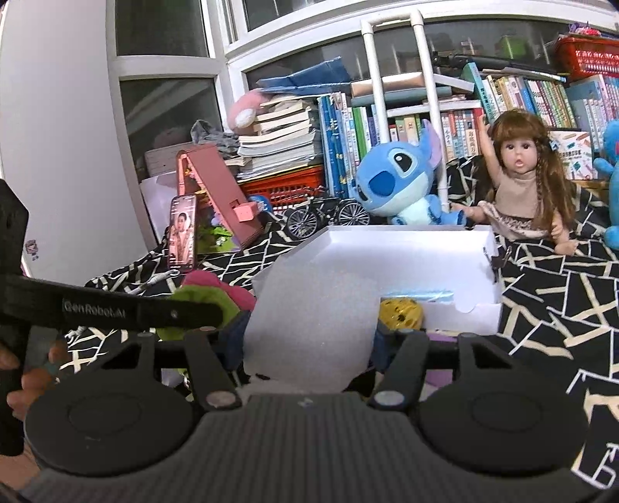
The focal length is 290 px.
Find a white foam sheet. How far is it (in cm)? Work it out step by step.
Pixel: (310, 331)
Edges: (251, 315), (372, 342)
Apparent size = √((372 − 251)² + (342 − 315)²) = 124 px
Actual size ≈ 5.2 cm
Distance = focal length × actual size ÷ apparent size = 290 × 5.2 ÷ 124 = 12.2 cm
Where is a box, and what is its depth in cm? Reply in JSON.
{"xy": [402, 257], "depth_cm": 42.4}
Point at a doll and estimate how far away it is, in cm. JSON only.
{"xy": [534, 205], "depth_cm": 36.6}
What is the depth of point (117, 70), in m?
0.527
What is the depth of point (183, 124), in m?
0.770
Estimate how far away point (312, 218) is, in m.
0.616
